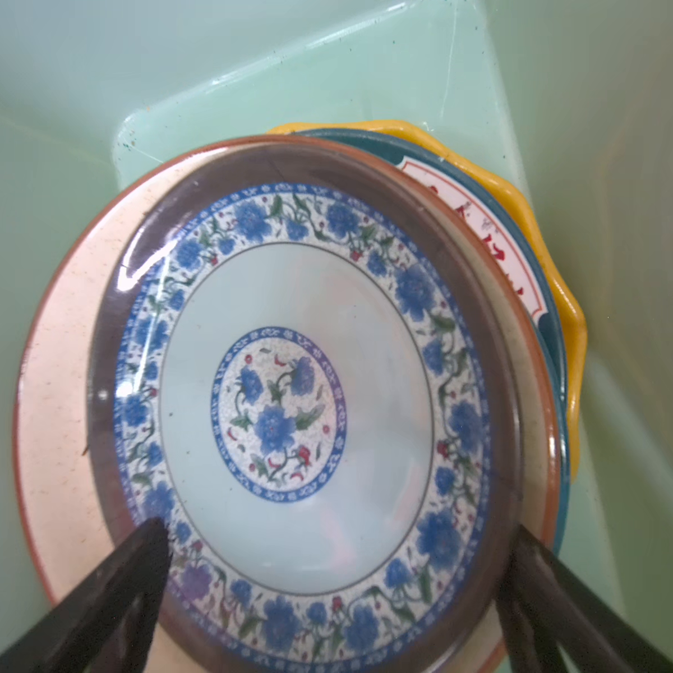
Compared with the right side of the image, does the left side show more or less of the yellow scalloped plate located at (572, 318)? Answer: less
Does a leftward nudge carry the yellow scalloped plate located at (572, 318) toward the centre or away from the centre of the image? Answer: toward the centre
